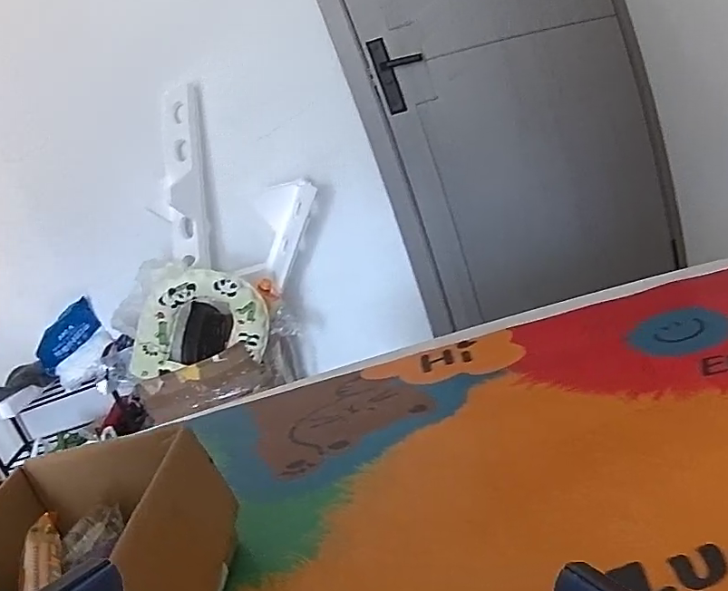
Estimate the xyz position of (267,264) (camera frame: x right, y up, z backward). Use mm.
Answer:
(-281, 95, -1993)

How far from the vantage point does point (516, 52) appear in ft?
6.187

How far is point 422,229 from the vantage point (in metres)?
2.056

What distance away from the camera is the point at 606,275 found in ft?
6.795

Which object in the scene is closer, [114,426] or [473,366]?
[473,366]

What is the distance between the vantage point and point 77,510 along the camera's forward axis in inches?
17.91

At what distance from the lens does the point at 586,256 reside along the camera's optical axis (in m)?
2.056

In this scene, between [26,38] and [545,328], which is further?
[26,38]

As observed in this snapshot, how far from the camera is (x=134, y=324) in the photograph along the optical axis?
183.6cm

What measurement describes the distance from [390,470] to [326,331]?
1683 millimetres

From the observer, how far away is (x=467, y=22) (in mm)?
1867

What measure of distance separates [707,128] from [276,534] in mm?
1576

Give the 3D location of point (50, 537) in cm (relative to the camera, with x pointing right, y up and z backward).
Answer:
(-19.9, -14.8, -37.6)

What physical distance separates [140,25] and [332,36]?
0.584 metres

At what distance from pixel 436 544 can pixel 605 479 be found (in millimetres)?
113

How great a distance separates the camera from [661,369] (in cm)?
48.9

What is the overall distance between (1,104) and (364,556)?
213.5cm

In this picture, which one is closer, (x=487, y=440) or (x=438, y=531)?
(x=438, y=531)

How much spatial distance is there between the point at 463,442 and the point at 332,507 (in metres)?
0.108

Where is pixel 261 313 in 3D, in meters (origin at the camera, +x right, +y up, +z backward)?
(-0.276, -0.045, -1.828)

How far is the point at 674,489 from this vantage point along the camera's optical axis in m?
0.358

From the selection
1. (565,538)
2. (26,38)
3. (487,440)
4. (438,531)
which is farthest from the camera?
(26,38)

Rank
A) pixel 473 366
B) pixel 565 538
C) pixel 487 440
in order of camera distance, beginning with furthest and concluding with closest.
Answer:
pixel 473 366
pixel 487 440
pixel 565 538
